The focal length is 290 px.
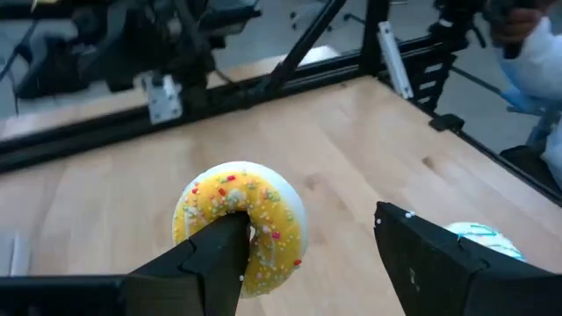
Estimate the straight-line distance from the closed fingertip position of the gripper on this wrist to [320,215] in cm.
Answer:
24.8

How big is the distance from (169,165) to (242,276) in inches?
14.49

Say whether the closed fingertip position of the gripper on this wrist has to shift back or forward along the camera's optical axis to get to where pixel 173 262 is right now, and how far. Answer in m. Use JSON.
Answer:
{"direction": "back", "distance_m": 0.047}

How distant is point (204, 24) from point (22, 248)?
0.530 meters

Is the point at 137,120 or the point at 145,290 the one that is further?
the point at 137,120

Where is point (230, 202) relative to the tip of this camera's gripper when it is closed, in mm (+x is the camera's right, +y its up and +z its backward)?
(-28, 5, 12)

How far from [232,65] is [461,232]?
0.534 meters

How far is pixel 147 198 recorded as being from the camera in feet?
1.250

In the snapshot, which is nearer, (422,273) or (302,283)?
(422,273)

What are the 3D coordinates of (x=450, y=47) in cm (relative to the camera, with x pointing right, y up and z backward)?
(37.9, 25.7, -64.2)

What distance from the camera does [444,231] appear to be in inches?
3.05

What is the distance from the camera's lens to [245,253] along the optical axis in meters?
0.095

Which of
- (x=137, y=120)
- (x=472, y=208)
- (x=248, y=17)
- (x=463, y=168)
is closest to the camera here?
(x=472, y=208)

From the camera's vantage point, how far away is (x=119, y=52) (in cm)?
23.5

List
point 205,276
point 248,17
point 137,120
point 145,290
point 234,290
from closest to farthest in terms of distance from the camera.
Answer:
point 145,290
point 205,276
point 234,290
point 137,120
point 248,17

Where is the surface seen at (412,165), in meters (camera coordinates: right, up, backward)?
(0.184, -0.007, -0.405)

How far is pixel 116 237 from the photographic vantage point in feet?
1.114

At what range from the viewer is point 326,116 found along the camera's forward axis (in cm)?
50.0

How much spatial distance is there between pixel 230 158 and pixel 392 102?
0.314 metres

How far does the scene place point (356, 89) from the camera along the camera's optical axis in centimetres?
56.4

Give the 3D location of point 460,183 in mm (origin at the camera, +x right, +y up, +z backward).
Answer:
(236, -31, -377)

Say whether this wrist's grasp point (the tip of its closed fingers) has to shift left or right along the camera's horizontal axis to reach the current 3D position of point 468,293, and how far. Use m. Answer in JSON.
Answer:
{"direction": "right", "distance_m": 0.028}

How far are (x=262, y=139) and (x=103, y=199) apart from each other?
24.2cm

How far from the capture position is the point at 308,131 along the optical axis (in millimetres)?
471

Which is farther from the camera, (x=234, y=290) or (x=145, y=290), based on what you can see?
(x=234, y=290)

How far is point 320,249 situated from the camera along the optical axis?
31.7 centimetres

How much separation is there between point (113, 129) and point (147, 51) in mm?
277
